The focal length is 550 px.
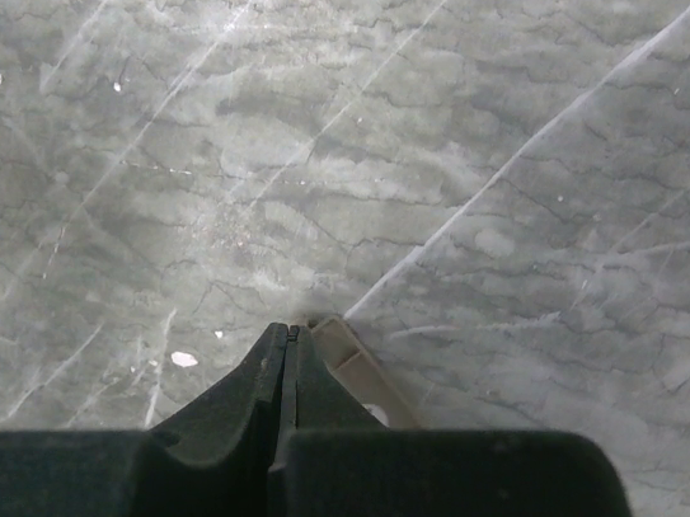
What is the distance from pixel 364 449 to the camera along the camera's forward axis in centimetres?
3.3

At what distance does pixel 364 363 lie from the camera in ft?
0.527

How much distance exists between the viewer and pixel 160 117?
0.483ft

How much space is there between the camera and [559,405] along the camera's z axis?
15.9cm

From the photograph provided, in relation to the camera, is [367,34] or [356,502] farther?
[367,34]

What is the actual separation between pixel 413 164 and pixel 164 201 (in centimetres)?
7.0

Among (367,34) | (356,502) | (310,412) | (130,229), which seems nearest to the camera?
(356,502)

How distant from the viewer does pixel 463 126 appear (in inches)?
5.49

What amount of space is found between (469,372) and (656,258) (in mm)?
56

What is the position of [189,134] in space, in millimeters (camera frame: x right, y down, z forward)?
(-42, -34, 148)

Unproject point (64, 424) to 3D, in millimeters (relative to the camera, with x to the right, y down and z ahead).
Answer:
(-97, 57, 182)

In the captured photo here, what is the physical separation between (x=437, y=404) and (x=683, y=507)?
0.250 feet

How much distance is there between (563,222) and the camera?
5.66 inches

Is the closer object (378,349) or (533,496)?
(533,496)

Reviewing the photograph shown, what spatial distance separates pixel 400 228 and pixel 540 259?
0.037 meters

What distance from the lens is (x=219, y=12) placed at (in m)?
0.138

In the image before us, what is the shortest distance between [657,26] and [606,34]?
0.035ft

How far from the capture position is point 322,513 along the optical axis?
0.099 feet

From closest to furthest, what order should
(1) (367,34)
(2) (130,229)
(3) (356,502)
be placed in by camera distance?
(3) (356,502)
(1) (367,34)
(2) (130,229)

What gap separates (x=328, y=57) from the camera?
13.8 centimetres

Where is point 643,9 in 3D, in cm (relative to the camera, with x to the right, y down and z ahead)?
(6.7, -5.6, 12.8)

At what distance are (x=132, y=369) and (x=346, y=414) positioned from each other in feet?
0.365

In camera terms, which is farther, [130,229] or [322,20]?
[130,229]
